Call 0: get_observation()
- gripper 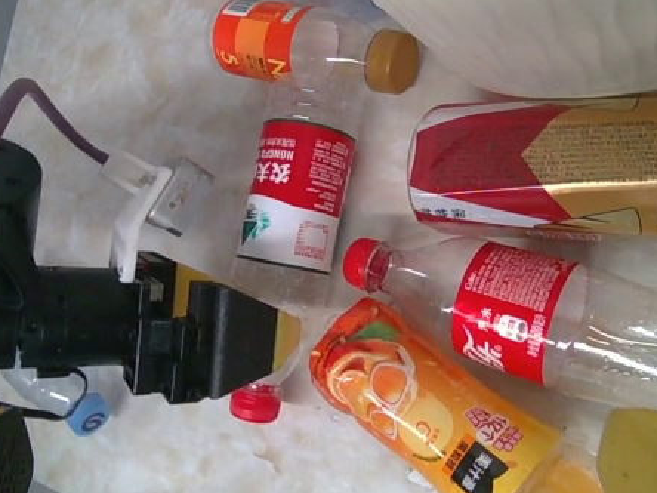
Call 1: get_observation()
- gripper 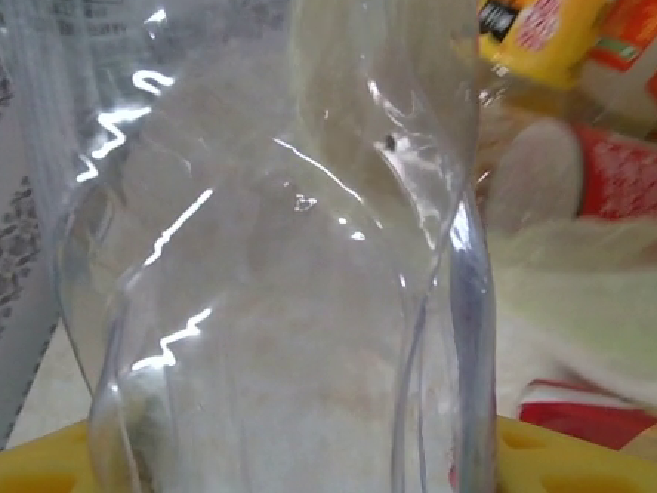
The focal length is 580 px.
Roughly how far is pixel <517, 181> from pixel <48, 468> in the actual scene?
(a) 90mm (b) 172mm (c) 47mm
(b) 172mm
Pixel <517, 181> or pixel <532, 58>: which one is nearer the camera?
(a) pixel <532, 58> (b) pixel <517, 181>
(b) pixel <517, 181>
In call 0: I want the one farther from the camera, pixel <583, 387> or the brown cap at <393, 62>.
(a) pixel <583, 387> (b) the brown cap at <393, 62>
(b) the brown cap at <393, 62>
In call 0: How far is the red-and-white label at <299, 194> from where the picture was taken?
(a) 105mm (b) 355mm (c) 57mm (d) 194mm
(b) 355mm
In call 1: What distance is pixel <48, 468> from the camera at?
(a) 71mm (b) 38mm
(a) 71mm
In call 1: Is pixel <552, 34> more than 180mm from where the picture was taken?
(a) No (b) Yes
(b) Yes
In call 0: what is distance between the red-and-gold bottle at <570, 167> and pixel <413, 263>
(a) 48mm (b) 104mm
(b) 104mm
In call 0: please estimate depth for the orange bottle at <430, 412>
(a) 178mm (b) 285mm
(b) 285mm
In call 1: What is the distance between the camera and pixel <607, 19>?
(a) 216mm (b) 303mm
(b) 303mm
